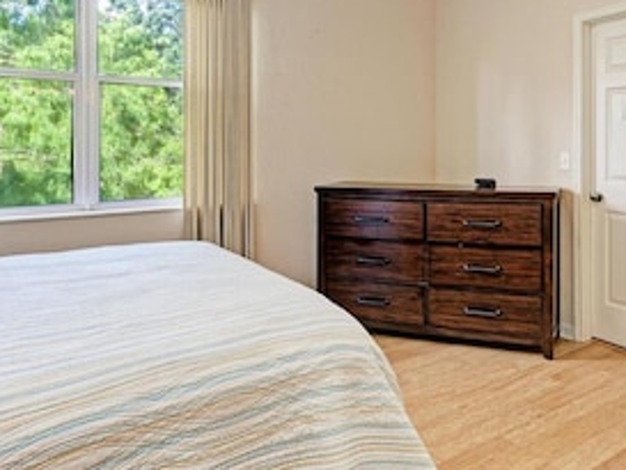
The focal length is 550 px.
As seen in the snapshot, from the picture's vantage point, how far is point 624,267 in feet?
9.63

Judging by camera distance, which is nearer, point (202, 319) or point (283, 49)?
point (202, 319)

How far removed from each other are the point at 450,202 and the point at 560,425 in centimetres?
132

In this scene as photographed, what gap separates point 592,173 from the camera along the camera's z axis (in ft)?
9.90

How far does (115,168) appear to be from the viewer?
10.8ft

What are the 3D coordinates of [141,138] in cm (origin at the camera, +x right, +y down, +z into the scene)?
(-91, -58, 333)

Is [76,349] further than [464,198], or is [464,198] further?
[464,198]

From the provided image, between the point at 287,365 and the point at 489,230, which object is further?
the point at 489,230

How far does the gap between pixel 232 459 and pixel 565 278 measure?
8.68 feet

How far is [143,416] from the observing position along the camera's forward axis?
3.70ft

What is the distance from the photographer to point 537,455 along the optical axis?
2.12 metres

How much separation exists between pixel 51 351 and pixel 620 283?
2.83 metres

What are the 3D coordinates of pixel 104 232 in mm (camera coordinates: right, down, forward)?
(-1032, -57, 3249)

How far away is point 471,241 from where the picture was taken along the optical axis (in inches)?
123

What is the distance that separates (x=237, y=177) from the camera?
11.3 ft

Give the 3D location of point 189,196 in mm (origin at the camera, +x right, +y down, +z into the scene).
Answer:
(-644, -254, 3332)

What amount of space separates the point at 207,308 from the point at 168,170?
6.69 feet

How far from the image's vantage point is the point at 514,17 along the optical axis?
329 cm

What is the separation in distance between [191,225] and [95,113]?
0.78 meters

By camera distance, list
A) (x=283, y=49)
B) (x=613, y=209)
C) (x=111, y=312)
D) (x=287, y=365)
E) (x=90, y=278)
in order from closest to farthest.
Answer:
(x=287, y=365) < (x=111, y=312) < (x=90, y=278) < (x=613, y=209) < (x=283, y=49)

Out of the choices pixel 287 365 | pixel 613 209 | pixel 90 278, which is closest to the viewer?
pixel 287 365

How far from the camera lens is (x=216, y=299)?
1.61 metres

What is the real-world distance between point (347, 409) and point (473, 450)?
3.85ft
